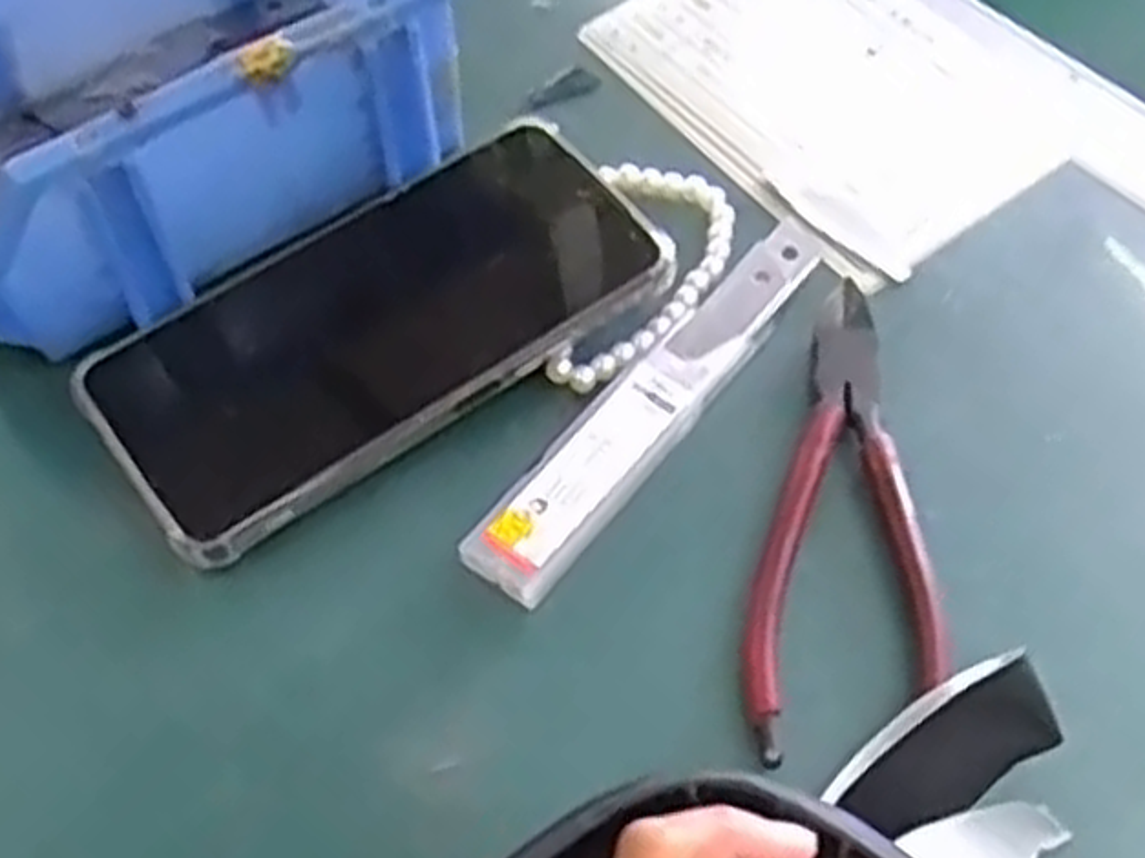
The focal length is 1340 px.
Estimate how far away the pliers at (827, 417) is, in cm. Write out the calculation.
Edges: (842, 280), (936, 687)
Physical size across the view ≈ 11.8 cm
Size in pixels = √((936 - 842)² + (687 - 280)²) = 418 px
Distance from the camera = focal length × physical size / size in pixels = 1340 × 11.8 / 418 = 37.8 cm
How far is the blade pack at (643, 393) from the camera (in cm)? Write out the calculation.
Edges: (800, 223), (487, 583)
Physical size across the view ≈ 14.0 cm
Size in pixels = √((800 - 487)² + (583 - 223)²) = 477 px
Distance from the camera = focal length × physical size / size in pixels = 1340 × 14.0 / 477 = 39.3 cm
